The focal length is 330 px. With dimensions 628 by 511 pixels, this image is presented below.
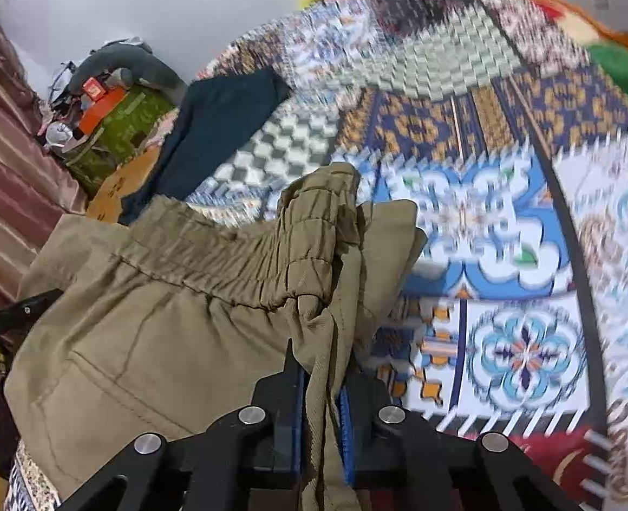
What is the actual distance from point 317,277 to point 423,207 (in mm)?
126

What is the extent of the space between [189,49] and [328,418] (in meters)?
1.773

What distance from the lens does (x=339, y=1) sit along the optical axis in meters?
0.572

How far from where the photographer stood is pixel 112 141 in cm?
132.1

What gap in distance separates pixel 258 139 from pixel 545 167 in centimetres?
25.0

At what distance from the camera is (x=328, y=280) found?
0.431 ft

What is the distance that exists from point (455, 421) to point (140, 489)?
0.122 meters

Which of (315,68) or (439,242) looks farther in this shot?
(315,68)

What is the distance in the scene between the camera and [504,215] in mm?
190

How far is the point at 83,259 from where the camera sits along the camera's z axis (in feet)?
0.749

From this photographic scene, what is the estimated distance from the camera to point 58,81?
1295 mm

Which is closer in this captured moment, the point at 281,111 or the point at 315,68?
the point at 281,111

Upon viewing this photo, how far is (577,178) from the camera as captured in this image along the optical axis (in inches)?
6.16

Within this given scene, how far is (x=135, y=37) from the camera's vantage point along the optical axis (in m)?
1.260

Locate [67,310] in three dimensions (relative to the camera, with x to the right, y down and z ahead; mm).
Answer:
(-182, 38, 196)

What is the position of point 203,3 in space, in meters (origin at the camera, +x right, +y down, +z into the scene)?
(-0.500, -1.150, 1.144)

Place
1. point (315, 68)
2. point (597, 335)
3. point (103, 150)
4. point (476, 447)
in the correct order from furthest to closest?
point (103, 150)
point (315, 68)
point (597, 335)
point (476, 447)
